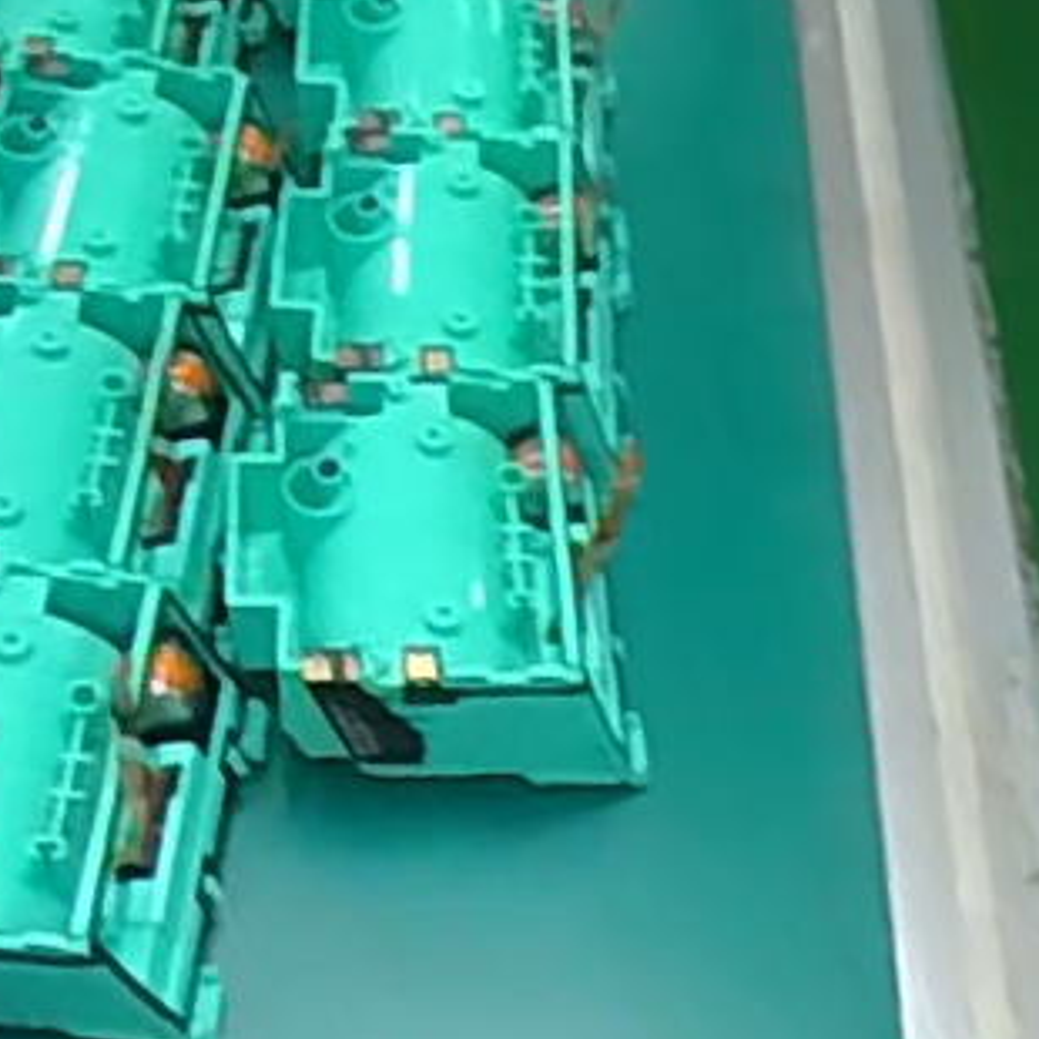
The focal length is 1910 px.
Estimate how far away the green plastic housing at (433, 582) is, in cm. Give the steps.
Edges: (223, 580), (605, 580)
Physical size ≈ 7.5 cm
Apparent size = 605 − 223 = 382 px
Distance = focal length × physical size ÷ apparent size = 1910 × 7.5 ÷ 382 = 37.5 cm
